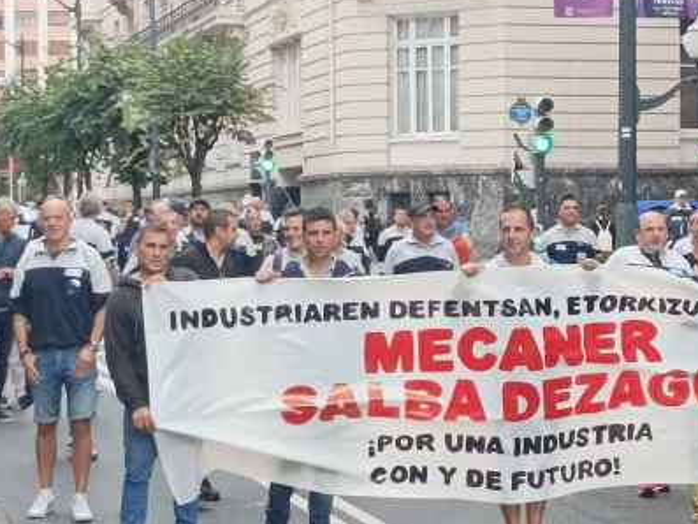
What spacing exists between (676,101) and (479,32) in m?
4.79

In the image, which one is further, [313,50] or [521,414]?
[313,50]

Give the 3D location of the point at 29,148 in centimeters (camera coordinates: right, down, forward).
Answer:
(-889, -315, 4873)

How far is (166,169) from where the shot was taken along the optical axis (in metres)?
42.5

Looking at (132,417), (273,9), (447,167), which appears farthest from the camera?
(273,9)

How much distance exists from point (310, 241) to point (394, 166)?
30.3 metres

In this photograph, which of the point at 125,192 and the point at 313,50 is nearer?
the point at 313,50

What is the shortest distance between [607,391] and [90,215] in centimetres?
965

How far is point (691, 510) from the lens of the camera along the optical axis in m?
10.2

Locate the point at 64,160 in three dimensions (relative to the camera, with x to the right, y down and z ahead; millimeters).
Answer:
(-7643, -2714, 47046)

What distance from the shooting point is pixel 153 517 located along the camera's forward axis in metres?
10.2

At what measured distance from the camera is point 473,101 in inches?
1494

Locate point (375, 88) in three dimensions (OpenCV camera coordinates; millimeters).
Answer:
(596, -3911, 39438)

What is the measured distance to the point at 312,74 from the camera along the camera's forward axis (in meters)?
42.2

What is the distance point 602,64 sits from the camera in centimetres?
3824

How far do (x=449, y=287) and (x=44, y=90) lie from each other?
41.4m

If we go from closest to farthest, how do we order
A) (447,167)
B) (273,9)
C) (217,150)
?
1. (447,167)
2. (273,9)
3. (217,150)

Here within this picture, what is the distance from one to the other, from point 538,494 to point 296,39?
35.9 metres

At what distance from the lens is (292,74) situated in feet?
148

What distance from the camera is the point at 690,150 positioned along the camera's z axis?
128ft

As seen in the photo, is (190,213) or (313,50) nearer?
(190,213)

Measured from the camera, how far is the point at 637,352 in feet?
29.8

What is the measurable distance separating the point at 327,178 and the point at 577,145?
19.9 feet
